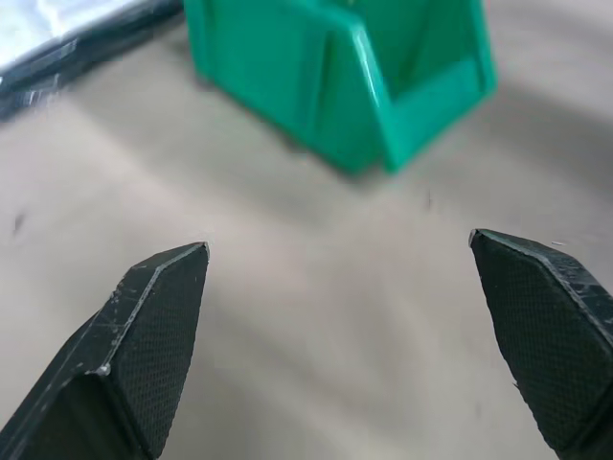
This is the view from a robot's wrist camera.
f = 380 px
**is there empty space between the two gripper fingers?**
Yes, the fingers are apart with nothing held between them.

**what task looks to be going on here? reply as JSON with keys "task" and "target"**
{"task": "possibly approaching a container", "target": "green plastic bin"}

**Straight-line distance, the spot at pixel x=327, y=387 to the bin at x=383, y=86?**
11.9 centimeters

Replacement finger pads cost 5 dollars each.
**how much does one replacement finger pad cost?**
One replacement finger pad costs 5 dollars.

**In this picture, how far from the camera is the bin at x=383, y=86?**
15.4 centimeters

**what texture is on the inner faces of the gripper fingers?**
fine grid-like texture

